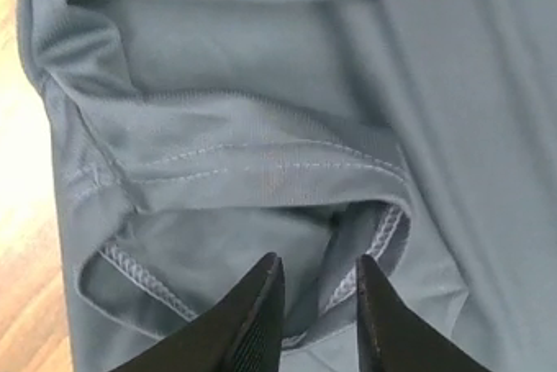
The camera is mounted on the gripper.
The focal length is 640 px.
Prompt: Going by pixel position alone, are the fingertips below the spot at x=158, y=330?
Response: Nope.

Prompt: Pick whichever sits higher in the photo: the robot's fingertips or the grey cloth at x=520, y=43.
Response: The grey cloth at x=520, y=43 is higher in the photo.

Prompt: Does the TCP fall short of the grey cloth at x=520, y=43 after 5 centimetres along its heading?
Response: yep

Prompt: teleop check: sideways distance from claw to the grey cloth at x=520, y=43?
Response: It comes to 6.9 centimetres to the right.

